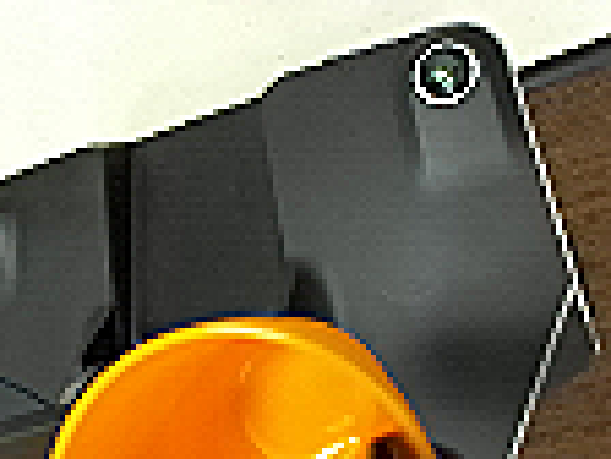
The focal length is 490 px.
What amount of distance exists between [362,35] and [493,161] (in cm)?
40.5

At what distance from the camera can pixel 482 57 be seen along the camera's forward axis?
1.352 ft

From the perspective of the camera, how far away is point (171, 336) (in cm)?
13.1

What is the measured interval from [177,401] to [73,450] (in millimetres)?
33

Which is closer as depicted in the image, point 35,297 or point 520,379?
point 520,379

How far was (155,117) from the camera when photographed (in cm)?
83.9

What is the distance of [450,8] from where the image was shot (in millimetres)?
685

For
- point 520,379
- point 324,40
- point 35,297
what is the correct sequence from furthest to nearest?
point 324,40 > point 35,297 > point 520,379

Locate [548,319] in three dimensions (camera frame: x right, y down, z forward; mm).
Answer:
(187, 70, 369)

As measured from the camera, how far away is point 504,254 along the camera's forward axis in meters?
0.389

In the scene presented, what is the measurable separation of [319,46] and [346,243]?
42.7 cm

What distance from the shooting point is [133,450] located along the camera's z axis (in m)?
0.141

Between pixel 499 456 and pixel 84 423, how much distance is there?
33.2cm

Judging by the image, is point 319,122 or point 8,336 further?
point 8,336

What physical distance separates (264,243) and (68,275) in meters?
0.220

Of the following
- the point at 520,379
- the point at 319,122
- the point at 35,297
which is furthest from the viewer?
the point at 35,297

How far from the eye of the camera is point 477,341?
38.4cm

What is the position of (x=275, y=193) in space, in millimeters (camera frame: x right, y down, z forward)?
(-27, -33, 462)

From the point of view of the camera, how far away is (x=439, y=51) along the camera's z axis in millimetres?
420

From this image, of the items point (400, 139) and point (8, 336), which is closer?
point (400, 139)

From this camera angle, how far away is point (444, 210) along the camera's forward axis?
41.0 cm

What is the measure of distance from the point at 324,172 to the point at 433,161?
0.319ft

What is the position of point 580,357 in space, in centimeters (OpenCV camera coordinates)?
(20.8, 9.7, 35.8)
